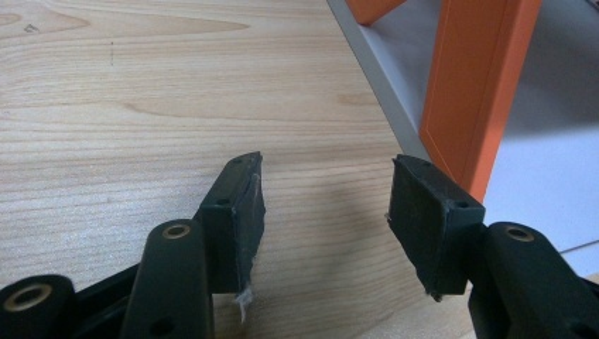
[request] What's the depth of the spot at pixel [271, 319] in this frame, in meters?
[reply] Around 0.090 meters
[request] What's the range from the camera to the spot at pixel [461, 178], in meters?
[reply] Around 0.108 meters
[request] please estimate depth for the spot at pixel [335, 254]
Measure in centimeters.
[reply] Around 10.5 centimeters
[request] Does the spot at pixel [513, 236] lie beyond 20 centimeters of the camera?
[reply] No
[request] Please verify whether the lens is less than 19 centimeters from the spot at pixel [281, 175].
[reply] Yes
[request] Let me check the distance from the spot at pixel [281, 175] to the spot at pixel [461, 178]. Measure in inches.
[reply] Around 2.5 inches
